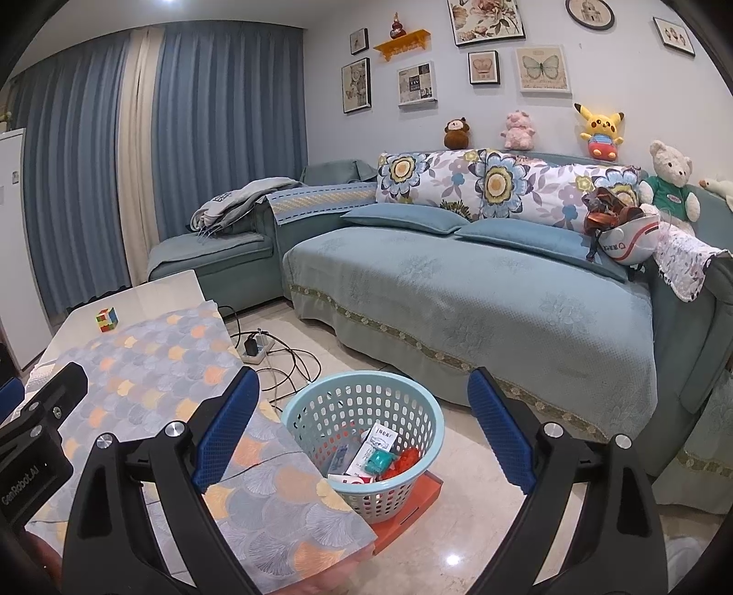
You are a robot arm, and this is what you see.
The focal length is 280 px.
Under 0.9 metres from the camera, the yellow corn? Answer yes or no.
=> yellow corn not found
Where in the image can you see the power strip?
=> [257, 347]
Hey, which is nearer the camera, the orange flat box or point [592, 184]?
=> the orange flat box
